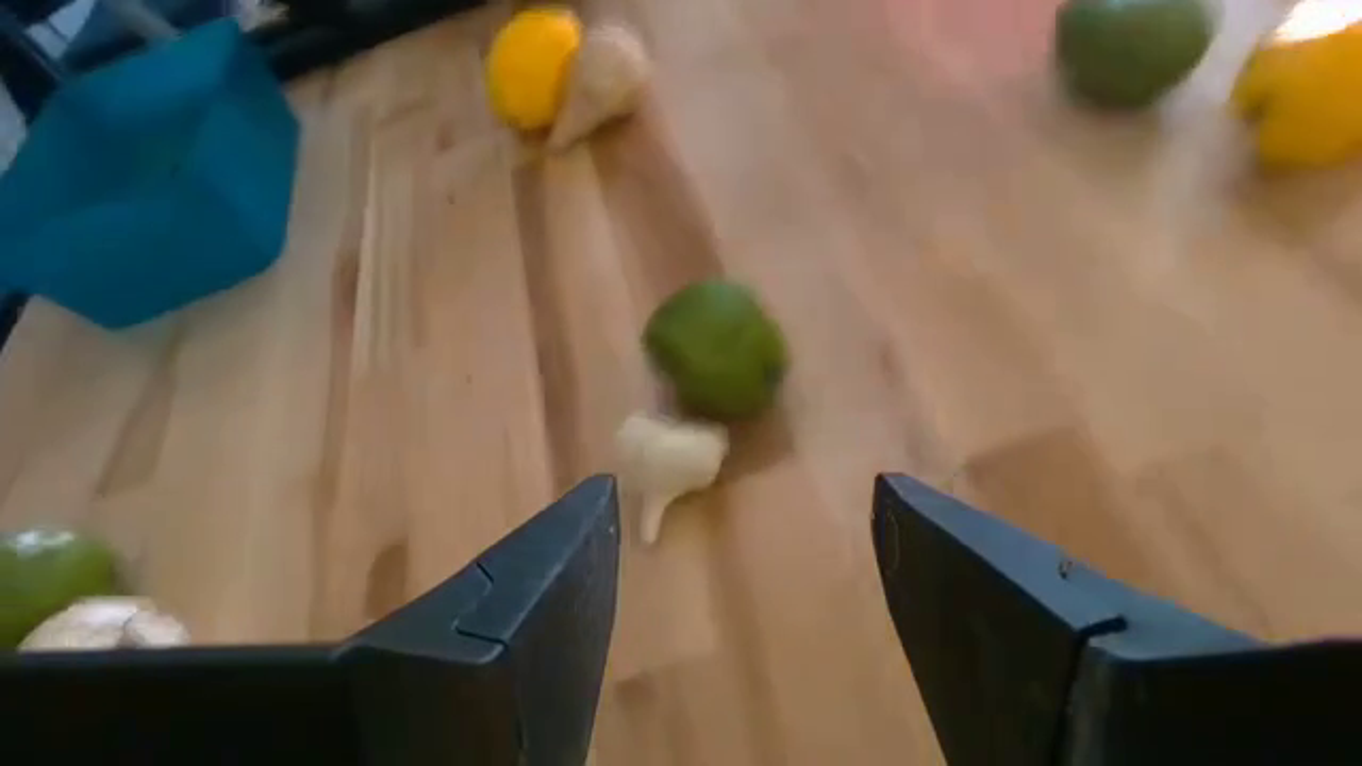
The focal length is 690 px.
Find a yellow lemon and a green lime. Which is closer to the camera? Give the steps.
Yellow lemon: at (537, 41), depth ≈ 35.9 cm
Green lime: at (711, 337), depth ≈ 22.5 cm
Depths: 22.5 < 35.9
Closer to the camera: green lime
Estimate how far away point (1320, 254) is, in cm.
22.7
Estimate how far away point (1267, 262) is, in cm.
23.0
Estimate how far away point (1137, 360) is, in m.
0.22
